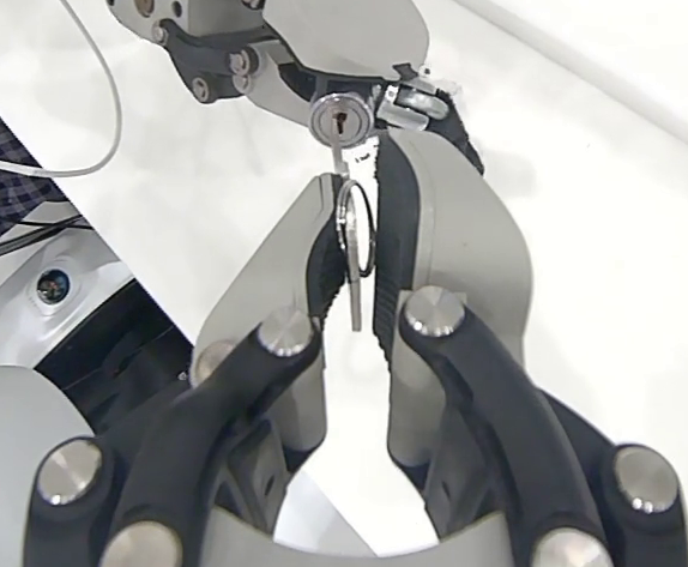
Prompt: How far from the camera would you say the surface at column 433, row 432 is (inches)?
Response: ~3.5 inches

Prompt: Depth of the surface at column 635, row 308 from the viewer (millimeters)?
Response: ~421 millimeters

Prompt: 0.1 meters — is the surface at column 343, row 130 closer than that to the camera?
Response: No

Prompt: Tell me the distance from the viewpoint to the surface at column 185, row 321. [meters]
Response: ~0.500 meters

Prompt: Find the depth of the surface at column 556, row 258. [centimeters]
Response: ~42.8 centimeters

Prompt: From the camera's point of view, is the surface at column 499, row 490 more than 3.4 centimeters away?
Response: Yes

